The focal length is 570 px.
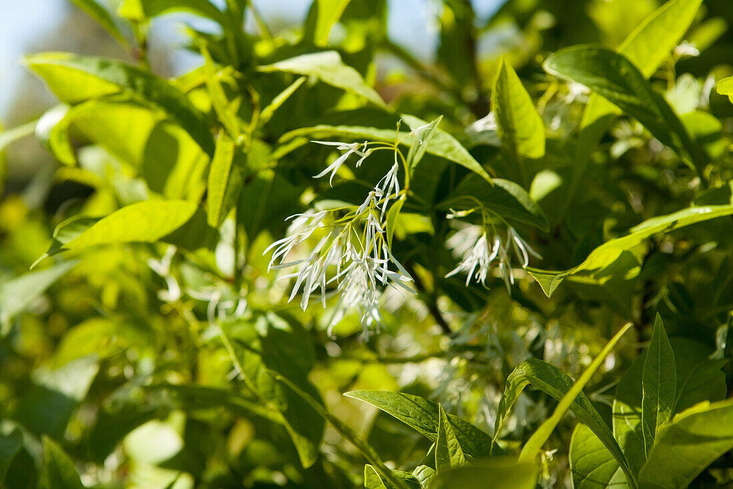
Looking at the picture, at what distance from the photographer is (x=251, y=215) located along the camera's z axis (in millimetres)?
345

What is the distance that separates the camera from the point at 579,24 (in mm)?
582

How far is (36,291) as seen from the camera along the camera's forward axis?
1.33 ft

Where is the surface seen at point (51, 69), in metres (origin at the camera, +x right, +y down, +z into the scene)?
(-0.19, -0.11, 0.34)

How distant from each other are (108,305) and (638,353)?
1.50ft

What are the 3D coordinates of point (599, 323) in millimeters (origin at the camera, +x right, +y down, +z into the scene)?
(149, 50, 362)

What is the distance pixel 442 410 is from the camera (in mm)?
227

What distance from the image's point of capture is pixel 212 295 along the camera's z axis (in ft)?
1.24

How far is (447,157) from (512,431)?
0.17m

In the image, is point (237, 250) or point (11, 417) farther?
point (11, 417)

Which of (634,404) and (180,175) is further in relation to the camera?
(180,175)

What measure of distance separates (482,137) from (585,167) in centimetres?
6

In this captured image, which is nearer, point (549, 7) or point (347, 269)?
point (347, 269)

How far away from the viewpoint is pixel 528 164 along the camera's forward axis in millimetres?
308

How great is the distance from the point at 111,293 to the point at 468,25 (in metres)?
0.44

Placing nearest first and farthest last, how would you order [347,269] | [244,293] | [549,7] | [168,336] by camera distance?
1. [347,269]
2. [244,293]
3. [168,336]
4. [549,7]

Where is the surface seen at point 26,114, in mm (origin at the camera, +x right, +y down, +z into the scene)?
(-1362, -521, 2275)

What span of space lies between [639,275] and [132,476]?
0.42 metres

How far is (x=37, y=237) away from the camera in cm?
68

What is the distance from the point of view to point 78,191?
5.53ft

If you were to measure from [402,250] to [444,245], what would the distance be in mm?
33

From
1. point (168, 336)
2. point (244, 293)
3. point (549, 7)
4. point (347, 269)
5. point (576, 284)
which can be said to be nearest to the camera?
point (347, 269)

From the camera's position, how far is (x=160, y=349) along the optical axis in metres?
0.45
